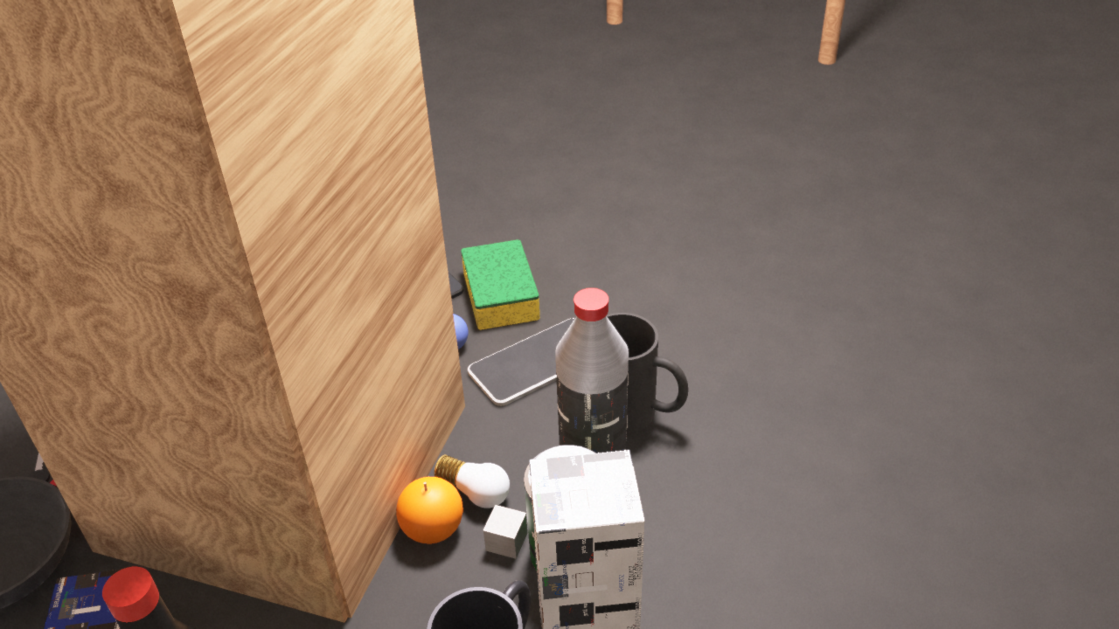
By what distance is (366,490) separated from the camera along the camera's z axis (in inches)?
34.11

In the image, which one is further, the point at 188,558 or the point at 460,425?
the point at 460,425

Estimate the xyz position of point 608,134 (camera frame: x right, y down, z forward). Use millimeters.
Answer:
(73, -265, 1492)

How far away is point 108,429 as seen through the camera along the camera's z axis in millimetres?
797

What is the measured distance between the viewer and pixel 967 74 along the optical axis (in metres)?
1.60

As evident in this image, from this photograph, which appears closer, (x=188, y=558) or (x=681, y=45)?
(x=188, y=558)

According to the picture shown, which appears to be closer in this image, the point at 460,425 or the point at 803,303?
the point at 460,425

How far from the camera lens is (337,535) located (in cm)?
82.5

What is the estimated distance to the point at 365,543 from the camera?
34.85 inches

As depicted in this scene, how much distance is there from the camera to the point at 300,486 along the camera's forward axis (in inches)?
30.04

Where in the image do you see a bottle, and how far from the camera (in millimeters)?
(592, 378), 897 millimeters

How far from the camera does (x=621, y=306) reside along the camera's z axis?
1194 mm

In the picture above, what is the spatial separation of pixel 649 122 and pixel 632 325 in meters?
0.57

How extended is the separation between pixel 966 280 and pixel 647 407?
0.46m

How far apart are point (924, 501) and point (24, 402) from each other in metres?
0.80

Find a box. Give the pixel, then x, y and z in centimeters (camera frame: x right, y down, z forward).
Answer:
(587, 541), at (2.0, 15.8, 70.4)

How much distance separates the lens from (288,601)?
88.8 cm

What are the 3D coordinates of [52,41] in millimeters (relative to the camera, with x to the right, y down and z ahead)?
(-277, -150, 554)

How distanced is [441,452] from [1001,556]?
537mm
